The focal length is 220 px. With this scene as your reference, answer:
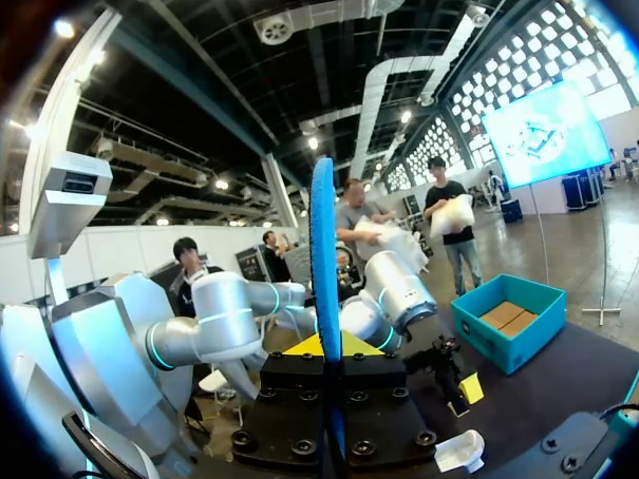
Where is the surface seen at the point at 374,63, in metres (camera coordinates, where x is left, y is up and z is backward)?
(-0.986, 3.464, -3.247)

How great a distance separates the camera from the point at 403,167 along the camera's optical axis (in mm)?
6818

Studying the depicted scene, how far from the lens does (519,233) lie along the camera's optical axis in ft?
10.688

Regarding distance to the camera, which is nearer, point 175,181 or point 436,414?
point 436,414

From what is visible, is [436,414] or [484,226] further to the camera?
[484,226]

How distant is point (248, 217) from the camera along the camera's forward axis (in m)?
7.001

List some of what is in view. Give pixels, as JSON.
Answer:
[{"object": "insole", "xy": [322, 255]}, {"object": "sneaker", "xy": [457, 451]}]

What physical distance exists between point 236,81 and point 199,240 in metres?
3.089

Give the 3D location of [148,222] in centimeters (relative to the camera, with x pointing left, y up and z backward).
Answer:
(442.9, 50.6, -448.6)

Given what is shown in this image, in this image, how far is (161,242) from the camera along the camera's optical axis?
3007 mm

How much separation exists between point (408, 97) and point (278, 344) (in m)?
6.846

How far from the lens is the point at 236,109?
3704 millimetres

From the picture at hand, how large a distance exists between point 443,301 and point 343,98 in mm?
4796

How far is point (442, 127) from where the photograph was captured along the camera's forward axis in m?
5.772

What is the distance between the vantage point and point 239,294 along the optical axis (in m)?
0.426

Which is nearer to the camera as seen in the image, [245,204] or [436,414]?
[436,414]

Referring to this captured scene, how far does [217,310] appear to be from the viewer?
0.384m

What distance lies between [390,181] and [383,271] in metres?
7.076
